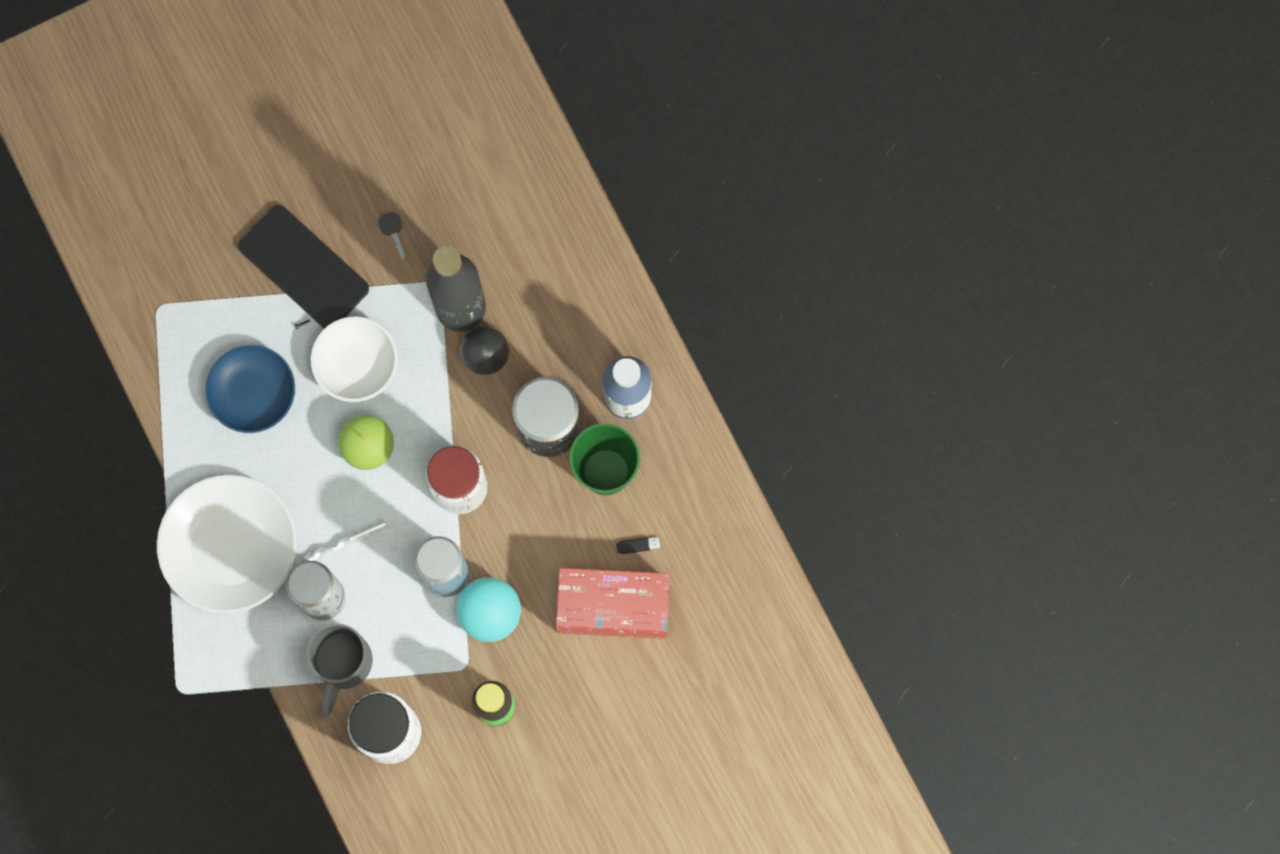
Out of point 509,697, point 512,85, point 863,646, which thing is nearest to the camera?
point 509,697

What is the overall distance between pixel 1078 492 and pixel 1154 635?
0.739ft

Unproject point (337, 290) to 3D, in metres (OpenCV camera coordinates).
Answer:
(-0.354, -0.160, 3.254)

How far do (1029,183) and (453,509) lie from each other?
1.206 m

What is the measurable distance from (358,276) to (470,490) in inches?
12.67

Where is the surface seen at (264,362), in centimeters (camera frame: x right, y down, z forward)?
(-43.8, -7.5, 323.9)

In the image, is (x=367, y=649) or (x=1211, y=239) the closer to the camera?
(x=367, y=649)

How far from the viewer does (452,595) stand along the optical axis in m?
3.184

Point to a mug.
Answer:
[338, 660]

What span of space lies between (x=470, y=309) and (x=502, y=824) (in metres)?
0.586

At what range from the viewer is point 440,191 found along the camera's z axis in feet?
10.780

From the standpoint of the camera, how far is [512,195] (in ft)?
10.776

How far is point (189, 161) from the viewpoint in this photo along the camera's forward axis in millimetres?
3293

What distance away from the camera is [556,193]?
129.33 inches

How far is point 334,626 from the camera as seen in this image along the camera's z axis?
3115 millimetres

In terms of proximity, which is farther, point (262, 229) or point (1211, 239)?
point (1211, 239)

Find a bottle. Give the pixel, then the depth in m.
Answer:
(455, 290), 3.093 m

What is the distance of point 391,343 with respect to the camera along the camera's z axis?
3.222 m

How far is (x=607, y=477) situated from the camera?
3218mm
